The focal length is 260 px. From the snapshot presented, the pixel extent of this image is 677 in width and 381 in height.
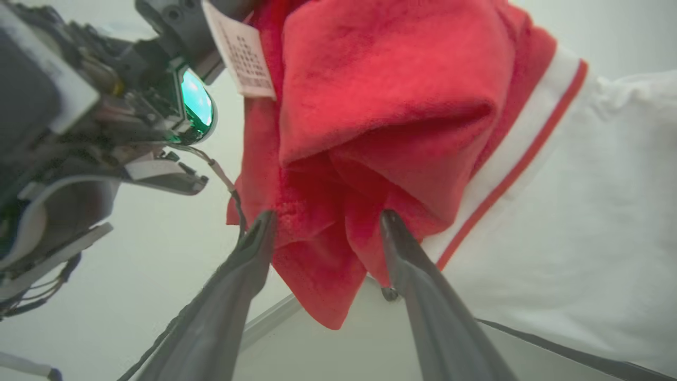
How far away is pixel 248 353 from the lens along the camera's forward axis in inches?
31.06

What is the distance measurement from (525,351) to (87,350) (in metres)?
0.979

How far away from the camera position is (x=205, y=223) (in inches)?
24.43

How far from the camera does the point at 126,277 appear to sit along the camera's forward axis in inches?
22.35

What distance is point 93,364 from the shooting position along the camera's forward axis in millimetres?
499

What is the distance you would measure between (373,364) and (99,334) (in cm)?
64.4

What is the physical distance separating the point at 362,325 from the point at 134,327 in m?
0.620

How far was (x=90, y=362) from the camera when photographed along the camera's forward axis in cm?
49.6

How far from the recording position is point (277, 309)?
847 millimetres

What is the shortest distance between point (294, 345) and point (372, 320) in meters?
0.262

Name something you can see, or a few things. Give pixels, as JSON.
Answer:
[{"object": "hanging red garment", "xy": [381, 106]}]

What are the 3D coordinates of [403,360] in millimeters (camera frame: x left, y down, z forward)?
(-176, 407, 701)

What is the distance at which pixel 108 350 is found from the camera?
0.519 m

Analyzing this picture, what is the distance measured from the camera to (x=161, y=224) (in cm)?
58.5

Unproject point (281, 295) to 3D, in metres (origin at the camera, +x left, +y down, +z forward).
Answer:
(0.189, 0.276, 0.851)
